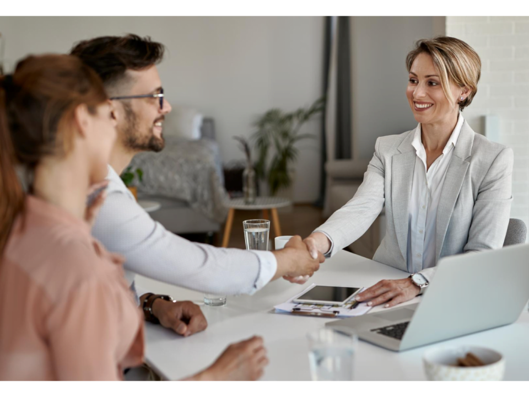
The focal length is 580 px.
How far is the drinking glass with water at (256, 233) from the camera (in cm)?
157.2
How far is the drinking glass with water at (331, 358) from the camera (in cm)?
89.4
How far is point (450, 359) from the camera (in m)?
0.857
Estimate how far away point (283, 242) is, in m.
1.657
